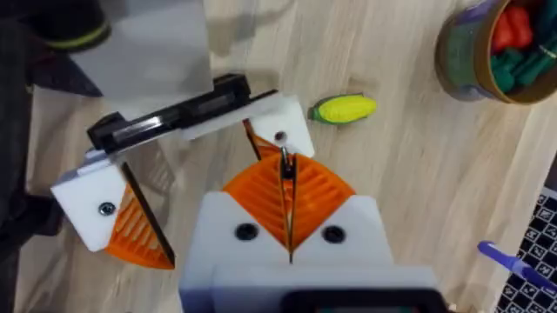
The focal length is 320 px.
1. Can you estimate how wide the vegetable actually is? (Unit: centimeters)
3.9
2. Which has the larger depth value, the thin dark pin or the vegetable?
vegetable
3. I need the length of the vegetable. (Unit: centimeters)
8.9
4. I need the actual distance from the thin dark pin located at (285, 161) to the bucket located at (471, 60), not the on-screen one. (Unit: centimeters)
33.2
